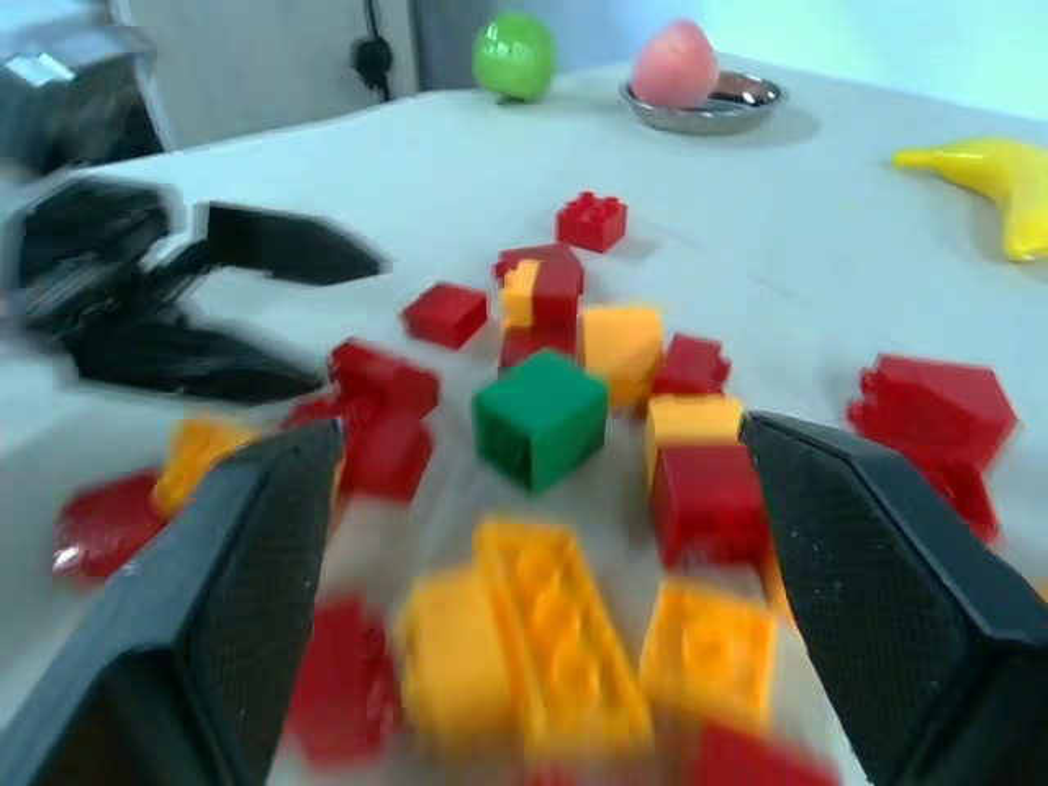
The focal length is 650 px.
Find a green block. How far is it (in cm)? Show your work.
Location: (541, 418)
Endpoints: (486, 459), (597, 380)
Size in pixels = √((597 - 486)² + (459 - 380)²) = 136 px
True size ≈ 5.1 cm
Depth = focal length · true size / size in pixels = 650 · 5.1 / 136 = 24.4 cm
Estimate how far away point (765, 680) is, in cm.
16.0
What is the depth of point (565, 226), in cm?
39.2
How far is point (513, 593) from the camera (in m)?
0.172
